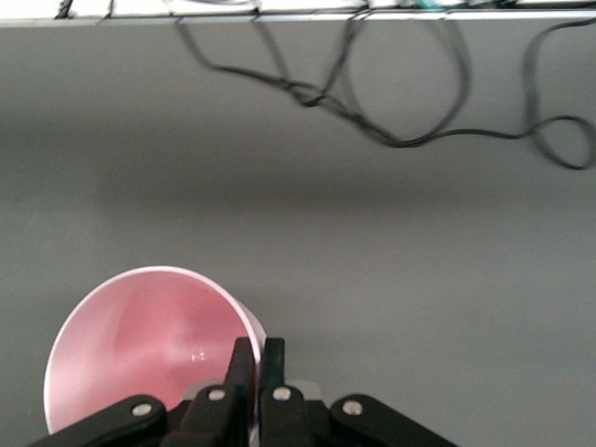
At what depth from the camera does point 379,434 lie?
10.1cm

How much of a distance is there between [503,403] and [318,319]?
0.206 meters

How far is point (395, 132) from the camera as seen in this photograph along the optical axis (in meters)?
0.441

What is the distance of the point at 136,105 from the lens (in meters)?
0.436

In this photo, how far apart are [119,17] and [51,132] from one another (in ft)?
0.465

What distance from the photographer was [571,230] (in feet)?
1.454

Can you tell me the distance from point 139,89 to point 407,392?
41.6 centimetres

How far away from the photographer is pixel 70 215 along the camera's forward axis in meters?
0.431

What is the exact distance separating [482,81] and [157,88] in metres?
0.337

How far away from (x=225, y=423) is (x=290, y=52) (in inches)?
15.89

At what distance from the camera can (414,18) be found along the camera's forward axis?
1.450ft

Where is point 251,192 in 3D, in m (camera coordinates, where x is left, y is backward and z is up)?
(0.048, -0.436, 0.032)

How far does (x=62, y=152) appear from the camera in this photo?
0.433 metres

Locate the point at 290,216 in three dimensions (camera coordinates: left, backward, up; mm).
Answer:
(8, -437, 7)

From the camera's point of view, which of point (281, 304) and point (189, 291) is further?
point (281, 304)

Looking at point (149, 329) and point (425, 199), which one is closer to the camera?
point (149, 329)

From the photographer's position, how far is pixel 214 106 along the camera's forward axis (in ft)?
1.436

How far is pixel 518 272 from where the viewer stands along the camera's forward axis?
0.442 meters

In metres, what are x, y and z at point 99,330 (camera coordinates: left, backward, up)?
(0.081, -0.171, -0.044)

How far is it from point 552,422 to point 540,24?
0.405 meters

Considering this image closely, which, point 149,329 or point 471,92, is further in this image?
point 471,92
